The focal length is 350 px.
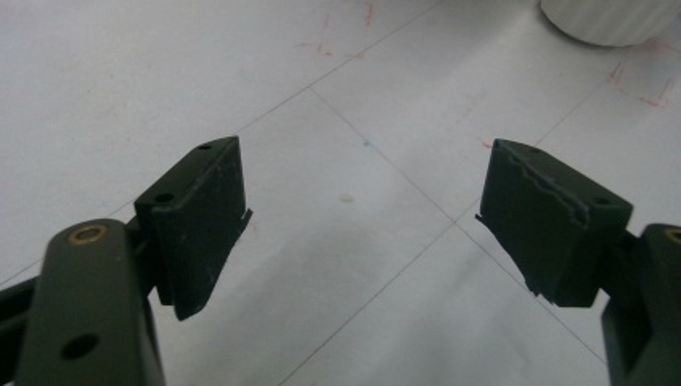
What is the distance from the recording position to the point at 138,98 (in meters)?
0.165

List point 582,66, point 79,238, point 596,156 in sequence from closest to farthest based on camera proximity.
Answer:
point 79,238 → point 596,156 → point 582,66

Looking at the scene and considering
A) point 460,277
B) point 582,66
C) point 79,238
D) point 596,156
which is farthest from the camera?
point 582,66

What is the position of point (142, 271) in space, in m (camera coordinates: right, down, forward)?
(-0.042, 0.016, 0.073)

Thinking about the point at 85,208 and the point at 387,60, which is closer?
the point at 85,208

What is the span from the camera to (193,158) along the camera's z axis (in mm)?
91

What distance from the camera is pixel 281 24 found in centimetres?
18.8

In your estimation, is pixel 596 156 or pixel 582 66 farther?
pixel 582 66

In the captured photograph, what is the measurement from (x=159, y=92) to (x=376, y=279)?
134 mm

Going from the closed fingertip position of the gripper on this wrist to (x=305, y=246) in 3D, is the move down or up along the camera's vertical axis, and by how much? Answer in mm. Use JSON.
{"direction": "down", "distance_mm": 25}

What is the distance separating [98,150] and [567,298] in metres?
0.179

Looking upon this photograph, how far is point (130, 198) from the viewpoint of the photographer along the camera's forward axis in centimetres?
14.2

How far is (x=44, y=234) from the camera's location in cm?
13.5

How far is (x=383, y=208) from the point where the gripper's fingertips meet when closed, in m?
0.037

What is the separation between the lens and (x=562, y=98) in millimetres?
166

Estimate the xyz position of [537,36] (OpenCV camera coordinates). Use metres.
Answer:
(0.105, -0.084, 0.184)

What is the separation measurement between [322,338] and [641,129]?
167 millimetres

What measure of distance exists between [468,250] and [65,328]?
4.78 inches

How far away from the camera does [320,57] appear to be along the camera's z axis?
6.98 inches

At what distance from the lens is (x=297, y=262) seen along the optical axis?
0.429ft

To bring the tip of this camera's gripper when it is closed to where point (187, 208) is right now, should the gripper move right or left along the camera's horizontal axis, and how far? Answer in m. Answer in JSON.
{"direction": "left", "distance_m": 0.037}

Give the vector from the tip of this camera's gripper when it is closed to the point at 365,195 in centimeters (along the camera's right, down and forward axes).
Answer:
(0.5, 0.6, 3.6)

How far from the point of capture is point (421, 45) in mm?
181

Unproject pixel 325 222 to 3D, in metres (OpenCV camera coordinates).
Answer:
(-0.006, 0.012, 0.138)

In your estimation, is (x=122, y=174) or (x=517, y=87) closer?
(x=122, y=174)

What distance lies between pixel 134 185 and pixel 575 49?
224 mm

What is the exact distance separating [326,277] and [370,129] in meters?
0.069
